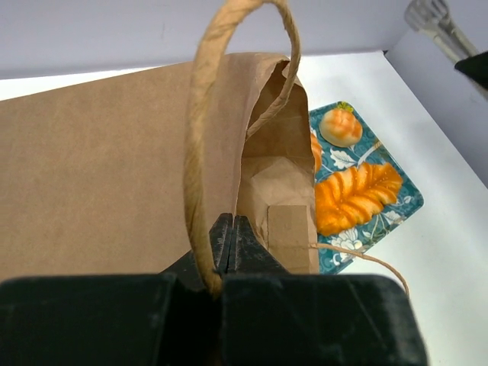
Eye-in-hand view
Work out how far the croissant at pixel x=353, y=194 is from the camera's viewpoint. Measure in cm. 49 centimeters.
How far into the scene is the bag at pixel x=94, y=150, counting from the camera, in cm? 23 centimeters.
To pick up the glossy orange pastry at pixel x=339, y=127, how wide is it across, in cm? 7 centimeters.
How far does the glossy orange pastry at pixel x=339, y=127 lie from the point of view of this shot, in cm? 54 centimeters.
